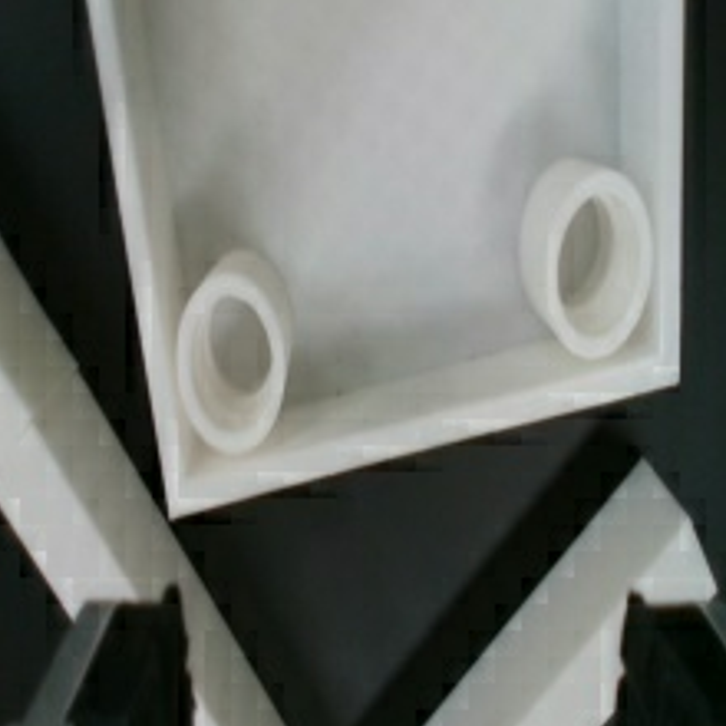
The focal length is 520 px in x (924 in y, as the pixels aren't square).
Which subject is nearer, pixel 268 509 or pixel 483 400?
pixel 483 400

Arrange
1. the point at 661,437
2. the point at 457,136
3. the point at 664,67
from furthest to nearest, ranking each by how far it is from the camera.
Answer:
the point at 661,437, the point at 457,136, the point at 664,67

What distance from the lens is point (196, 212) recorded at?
17.8cm

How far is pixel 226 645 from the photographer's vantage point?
0.188 metres

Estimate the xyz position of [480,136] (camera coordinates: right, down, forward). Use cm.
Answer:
(4.0, -4.3, 17.7)

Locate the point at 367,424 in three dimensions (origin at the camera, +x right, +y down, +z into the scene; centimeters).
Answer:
(0.2, 1.1, 17.1)

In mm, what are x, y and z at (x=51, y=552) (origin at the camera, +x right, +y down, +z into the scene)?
(-99, 34, 167)

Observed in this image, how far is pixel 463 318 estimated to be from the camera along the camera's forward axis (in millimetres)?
188

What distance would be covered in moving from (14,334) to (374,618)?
13.6 centimetres

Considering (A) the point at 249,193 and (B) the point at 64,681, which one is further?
(A) the point at 249,193

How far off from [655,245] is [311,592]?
138 mm

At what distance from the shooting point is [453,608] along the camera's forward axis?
0.207 meters

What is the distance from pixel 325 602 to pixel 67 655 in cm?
13.7

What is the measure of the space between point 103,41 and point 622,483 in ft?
0.639

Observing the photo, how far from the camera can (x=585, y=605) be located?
0.185 meters

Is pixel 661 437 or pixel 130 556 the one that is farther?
pixel 661 437

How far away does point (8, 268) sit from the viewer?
17.5cm

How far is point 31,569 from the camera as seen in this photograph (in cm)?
19.9

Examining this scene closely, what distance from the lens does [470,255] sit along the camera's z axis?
184mm

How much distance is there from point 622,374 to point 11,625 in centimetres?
22.8

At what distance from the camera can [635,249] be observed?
16.1 centimetres

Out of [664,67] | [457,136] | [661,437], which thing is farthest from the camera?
[661,437]

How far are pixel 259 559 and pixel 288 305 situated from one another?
0.059 m
